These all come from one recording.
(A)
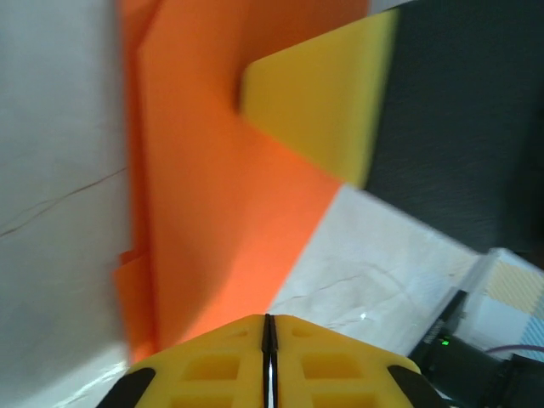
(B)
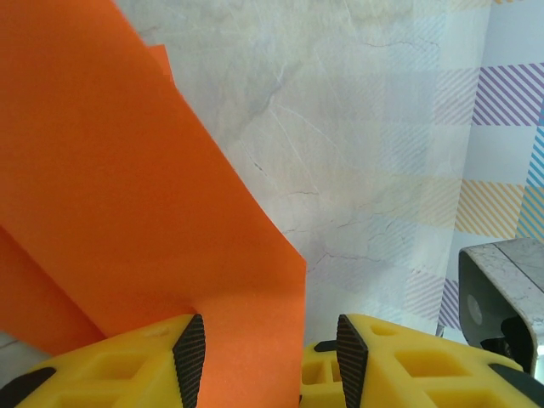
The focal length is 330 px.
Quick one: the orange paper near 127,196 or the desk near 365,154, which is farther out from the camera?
desk
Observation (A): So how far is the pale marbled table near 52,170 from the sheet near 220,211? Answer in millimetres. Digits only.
45
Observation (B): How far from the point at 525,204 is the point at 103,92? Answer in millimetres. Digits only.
596
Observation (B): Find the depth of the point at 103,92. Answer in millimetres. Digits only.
72
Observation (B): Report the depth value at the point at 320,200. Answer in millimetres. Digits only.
163
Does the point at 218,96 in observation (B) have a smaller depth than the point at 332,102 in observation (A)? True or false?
False.
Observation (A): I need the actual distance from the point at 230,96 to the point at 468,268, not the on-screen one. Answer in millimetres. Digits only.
443
